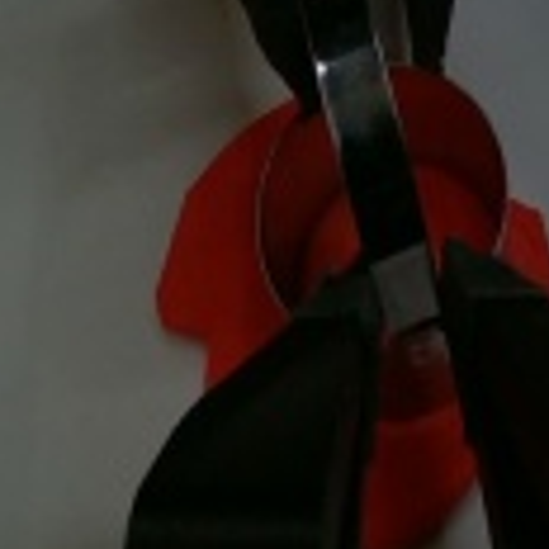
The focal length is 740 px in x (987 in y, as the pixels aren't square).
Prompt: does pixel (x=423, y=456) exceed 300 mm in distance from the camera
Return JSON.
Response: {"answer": false}

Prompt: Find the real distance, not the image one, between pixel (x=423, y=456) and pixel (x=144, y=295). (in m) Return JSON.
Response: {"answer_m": 0.086}

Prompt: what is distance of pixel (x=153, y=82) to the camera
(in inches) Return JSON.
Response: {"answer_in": 9.4}

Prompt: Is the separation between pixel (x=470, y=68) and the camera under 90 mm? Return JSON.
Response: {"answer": false}

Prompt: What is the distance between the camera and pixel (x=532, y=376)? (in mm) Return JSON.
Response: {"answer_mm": 89}

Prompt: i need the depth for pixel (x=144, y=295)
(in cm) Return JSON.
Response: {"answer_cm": 21.5}

